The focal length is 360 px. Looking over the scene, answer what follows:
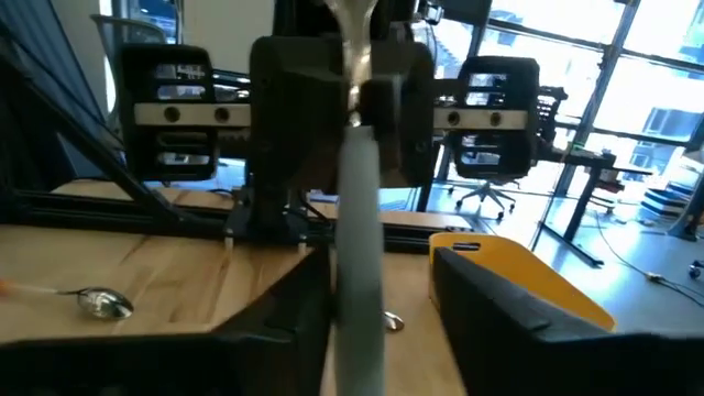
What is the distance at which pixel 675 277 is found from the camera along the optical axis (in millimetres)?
2690

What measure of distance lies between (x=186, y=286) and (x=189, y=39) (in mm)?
2863

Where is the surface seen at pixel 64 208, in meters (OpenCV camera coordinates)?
(-0.435, 0.016, 0.521)

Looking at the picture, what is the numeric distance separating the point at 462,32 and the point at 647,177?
9.280 feet

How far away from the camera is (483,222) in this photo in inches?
123.88

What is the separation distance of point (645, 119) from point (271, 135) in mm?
5019

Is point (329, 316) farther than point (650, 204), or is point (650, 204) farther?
point (650, 204)

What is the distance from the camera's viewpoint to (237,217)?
0.560m

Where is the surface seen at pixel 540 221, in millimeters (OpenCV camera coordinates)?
(1657, 216, 3235)

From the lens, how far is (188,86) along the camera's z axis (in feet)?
0.513

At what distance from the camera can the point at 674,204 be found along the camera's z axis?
3849 millimetres

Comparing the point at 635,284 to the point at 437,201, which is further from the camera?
the point at 437,201

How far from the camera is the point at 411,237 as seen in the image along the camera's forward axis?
0.636 m

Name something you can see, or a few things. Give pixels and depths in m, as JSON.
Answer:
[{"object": "blurred pale handle", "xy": [358, 235], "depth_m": 0.090}]

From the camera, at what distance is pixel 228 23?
8.930 ft

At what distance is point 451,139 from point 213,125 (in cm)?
11.3

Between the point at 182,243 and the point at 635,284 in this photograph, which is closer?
the point at 182,243

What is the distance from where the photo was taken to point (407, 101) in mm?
145
